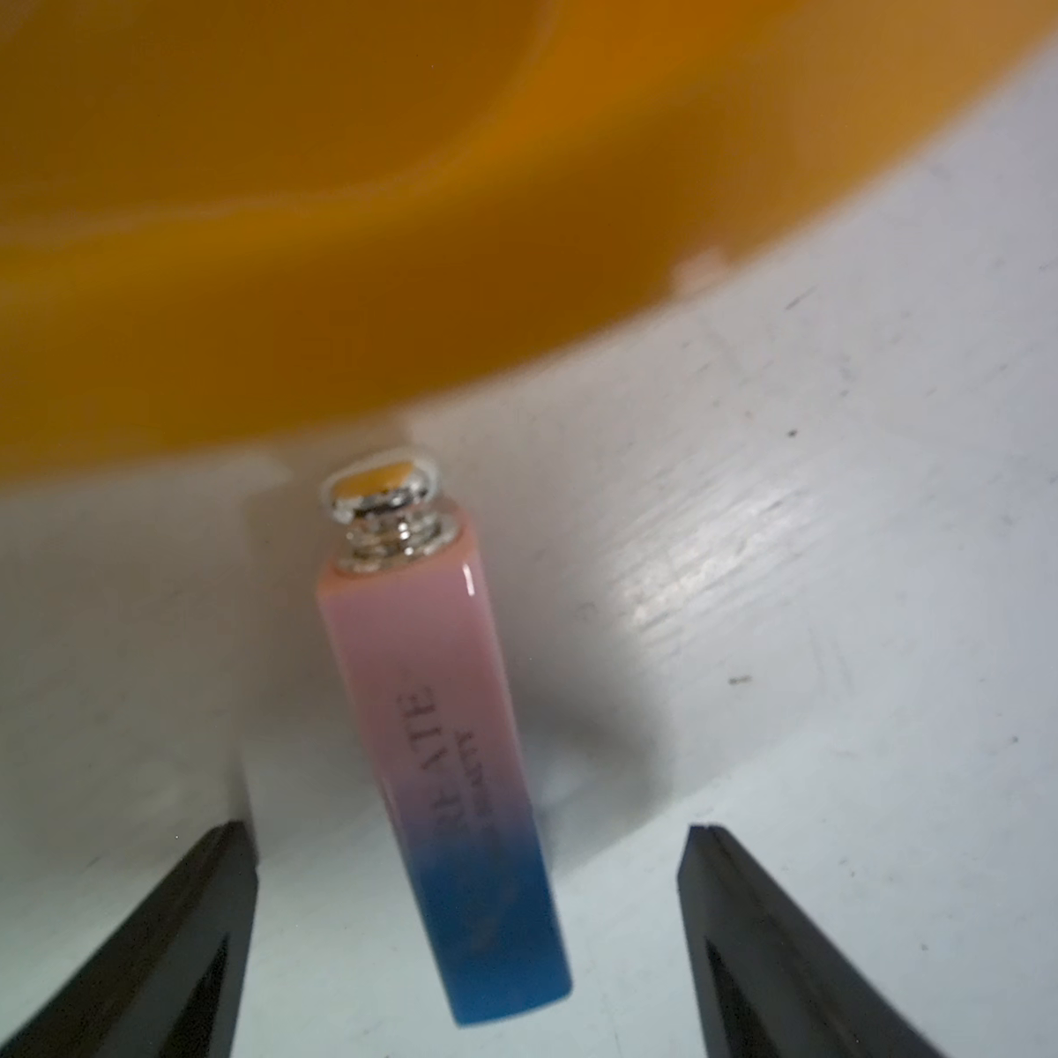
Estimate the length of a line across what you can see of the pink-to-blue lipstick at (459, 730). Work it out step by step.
Physical size ≈ 2.0 cm
Endpoints: (368, 754), (514, 717)
Apparent size = √((514 − 368)² + (754 − 717)²) = 151 px
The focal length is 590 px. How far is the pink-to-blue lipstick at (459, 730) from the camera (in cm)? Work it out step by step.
Distance from the camera = focal length × physical size / apparent size = 590 × 2.0 / 151 = 7.8 cm
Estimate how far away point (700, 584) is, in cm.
9.4
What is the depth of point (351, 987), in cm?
11.0
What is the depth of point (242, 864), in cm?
9.1
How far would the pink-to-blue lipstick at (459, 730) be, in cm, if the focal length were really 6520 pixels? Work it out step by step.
Distance from the camera = focal length × physical size / apparent size = 6520 × 2.0 / 151 = 86.4 cm
